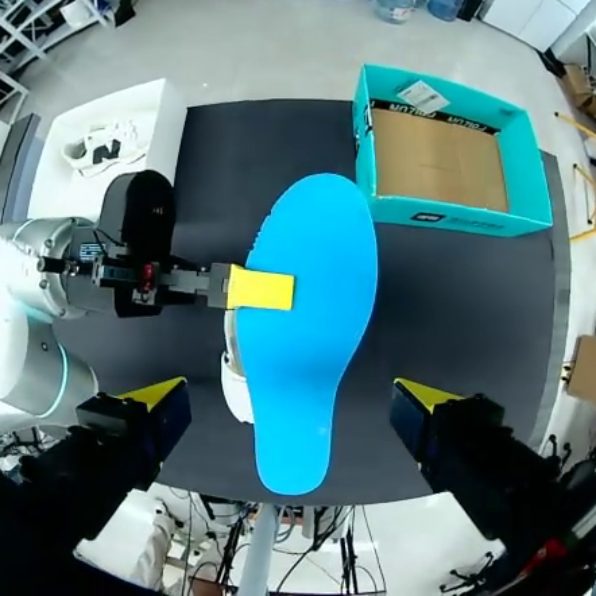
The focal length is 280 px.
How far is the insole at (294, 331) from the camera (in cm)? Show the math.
Actual size ≈ 8.1 cm
Endpoints: (237, 321), (357, 343)
Apparent size = √((357 − 237)² + (343 − 321)²) = 122 px
Depth = focal length × actual size ÷ apparent size = 280 × 8.1 ÷ 122 = 18.6 cm
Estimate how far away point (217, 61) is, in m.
1.40
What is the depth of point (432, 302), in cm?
54.3
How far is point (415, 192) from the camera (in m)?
0.54
